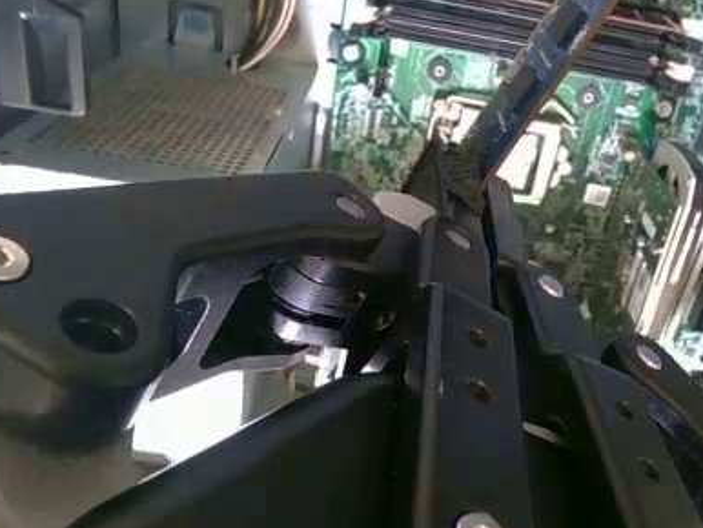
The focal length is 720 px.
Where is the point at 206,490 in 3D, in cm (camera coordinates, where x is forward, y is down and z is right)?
(6.6, 2.0, -1.2)

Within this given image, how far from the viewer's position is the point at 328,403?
8.1 cm

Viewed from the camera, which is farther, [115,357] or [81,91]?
[81,91]

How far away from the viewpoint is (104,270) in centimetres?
7.7

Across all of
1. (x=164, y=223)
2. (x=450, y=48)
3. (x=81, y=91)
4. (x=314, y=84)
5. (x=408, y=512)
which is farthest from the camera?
(x=314, y=84)

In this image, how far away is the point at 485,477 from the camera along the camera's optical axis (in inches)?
2.77

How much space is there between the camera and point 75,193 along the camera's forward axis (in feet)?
0.278

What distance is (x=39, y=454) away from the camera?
0.069 meters

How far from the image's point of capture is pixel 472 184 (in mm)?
145

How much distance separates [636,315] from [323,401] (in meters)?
0.284

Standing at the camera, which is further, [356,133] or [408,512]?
[356,133]

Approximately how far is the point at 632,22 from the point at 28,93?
24.5 centimetres

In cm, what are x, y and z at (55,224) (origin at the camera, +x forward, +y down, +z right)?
(8.0, -0.4, -3.1)

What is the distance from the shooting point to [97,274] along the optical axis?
0.076 m

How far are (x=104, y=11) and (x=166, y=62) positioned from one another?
0.122 ft

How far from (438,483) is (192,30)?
330mm

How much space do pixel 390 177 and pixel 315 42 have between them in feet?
0.255

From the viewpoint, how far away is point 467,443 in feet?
0.241

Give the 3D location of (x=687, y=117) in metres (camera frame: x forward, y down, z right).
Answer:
(0.343, -0.074, 0.170)

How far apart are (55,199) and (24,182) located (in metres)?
0.169

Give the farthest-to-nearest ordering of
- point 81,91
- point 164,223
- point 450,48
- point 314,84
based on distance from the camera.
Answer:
point 314,84 > point 450,48 > point 81,91 > point 164,223

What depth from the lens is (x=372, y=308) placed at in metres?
0.111

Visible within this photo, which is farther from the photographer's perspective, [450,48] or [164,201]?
[450,48]
